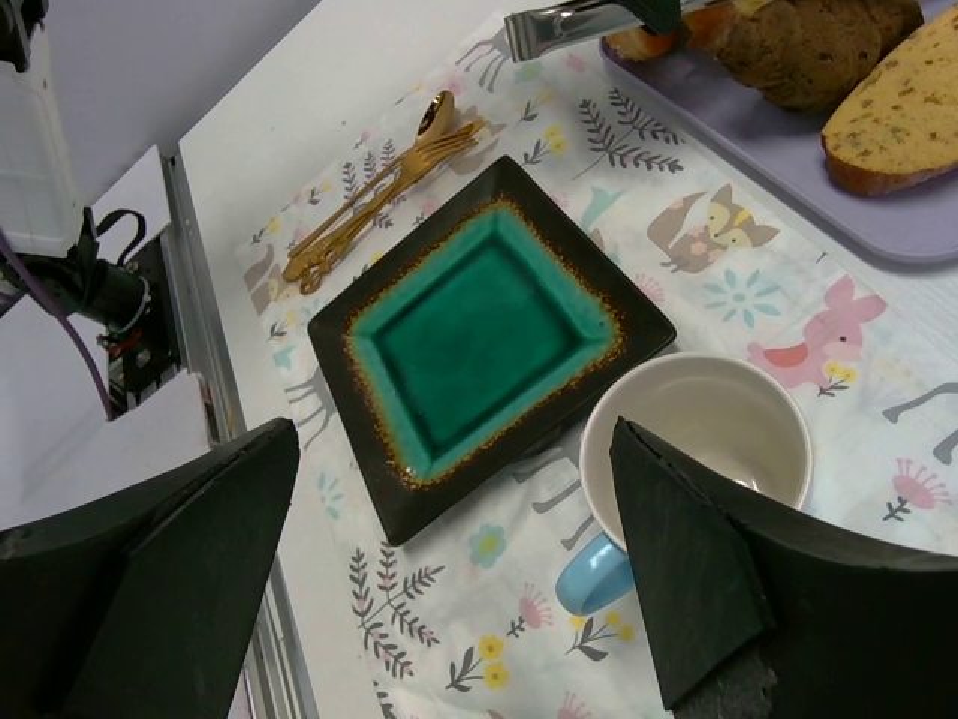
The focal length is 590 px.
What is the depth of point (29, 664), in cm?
6.1
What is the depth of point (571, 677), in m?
0.298
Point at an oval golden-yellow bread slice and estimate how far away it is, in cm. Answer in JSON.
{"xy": [889, 138], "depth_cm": 29.8}
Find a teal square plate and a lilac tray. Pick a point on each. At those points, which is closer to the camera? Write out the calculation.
Teal square plate: pixel (476, 337), depth ≈ 39.9 cm
Lilac tray: pixel (909, 225), depth ≈ 29.8 cm
Depths: 29.8 < 39.9
Answer: lilac tray
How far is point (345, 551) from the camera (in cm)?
39.5
